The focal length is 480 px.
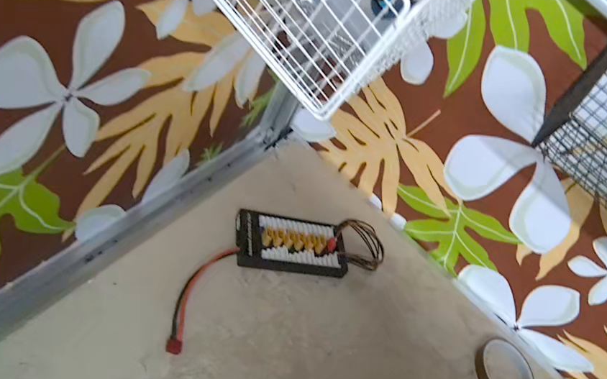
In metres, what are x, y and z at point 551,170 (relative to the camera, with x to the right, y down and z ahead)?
(0.314, -0.022, 0.578)

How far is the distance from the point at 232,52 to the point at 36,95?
0.23 m

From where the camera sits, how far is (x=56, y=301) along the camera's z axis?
18.34 inches

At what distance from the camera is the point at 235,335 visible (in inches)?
20.06

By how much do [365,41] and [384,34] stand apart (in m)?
0.02

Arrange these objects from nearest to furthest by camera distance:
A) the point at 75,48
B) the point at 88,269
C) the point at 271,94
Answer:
the point at 75,48, the point at 88,269, the point at 271,94

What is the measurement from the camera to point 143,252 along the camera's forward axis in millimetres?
531

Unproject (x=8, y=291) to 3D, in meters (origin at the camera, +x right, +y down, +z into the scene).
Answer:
(-0.282, 0.095, 0.501)

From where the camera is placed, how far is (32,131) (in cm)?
37.6

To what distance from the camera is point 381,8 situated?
0.787ft

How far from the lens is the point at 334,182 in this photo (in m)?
0.72

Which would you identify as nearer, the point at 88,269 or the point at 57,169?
the point at 57,169

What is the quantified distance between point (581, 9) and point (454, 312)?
1.258ft

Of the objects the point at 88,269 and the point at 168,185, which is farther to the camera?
the point at 168,185

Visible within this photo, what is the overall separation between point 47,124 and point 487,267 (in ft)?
1.88

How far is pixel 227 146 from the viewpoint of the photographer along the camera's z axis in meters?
0.72

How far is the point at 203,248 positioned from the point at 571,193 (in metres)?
0.45

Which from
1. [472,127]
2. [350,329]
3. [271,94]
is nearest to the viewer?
[350,329]

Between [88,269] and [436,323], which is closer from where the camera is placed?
[88,269]

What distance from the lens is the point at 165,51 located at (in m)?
0.44

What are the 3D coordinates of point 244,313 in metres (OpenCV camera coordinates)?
(-0.060, 0.127, 0.530)

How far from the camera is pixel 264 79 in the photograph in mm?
670

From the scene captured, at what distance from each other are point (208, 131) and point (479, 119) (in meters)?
0.35
